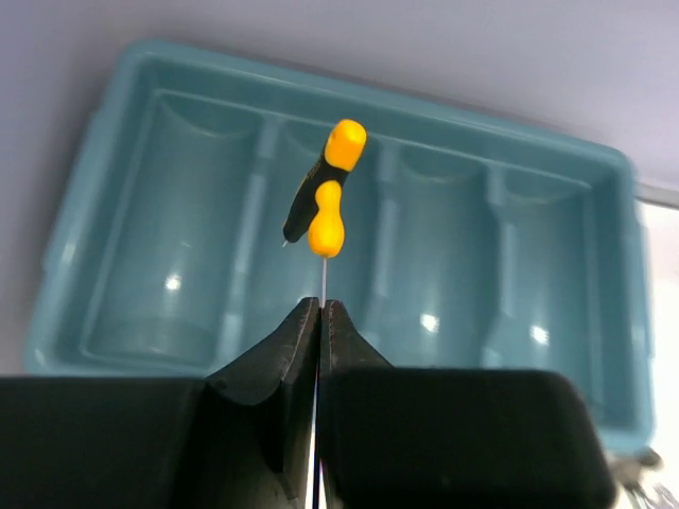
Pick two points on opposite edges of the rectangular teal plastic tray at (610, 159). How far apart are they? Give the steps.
Physical size ~ 51.2 cm
Opposite edges: (64, 203), (643, 280)
Size in the image = sqrt((643 - 64)**2 + (280 - 203)**2) = 584 px
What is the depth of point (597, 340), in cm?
40.9
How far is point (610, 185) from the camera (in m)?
0.43
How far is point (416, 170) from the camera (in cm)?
44.9
